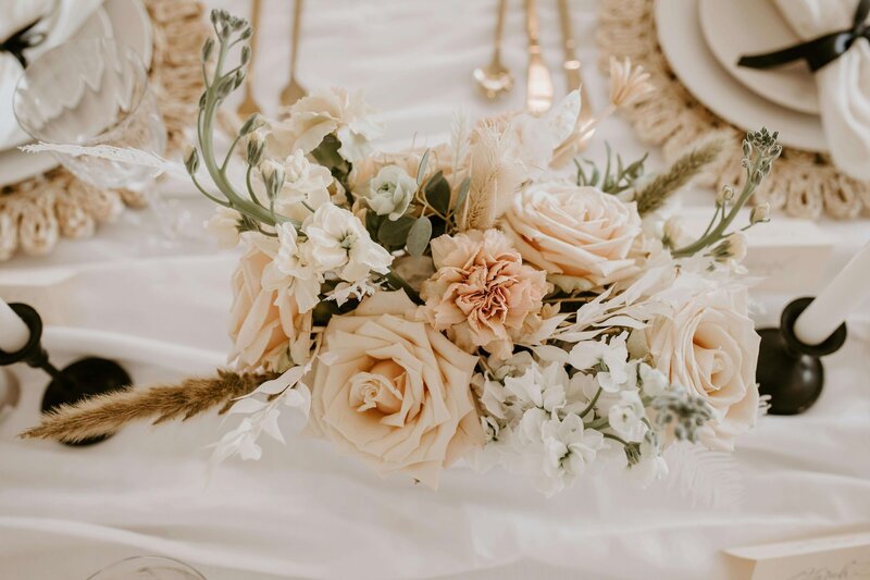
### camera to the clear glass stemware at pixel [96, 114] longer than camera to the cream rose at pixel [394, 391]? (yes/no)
Yes

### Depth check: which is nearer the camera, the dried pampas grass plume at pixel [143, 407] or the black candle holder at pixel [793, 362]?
The dried pampas grass plume is closer.

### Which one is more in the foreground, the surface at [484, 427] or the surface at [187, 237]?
The nearer one is the surface at [484, 427].

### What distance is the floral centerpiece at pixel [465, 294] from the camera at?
The floral centerpiece at pixel [465, 294] sits about 14.4in away.

